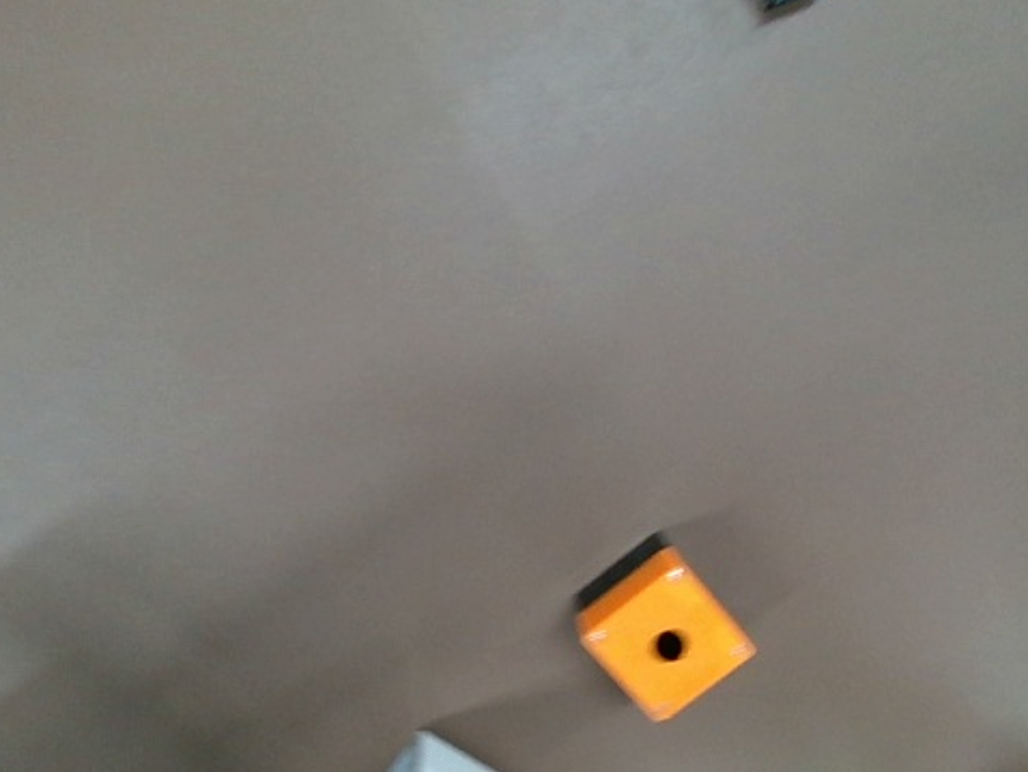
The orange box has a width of 3.0 in.
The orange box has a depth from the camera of 19.3 in.
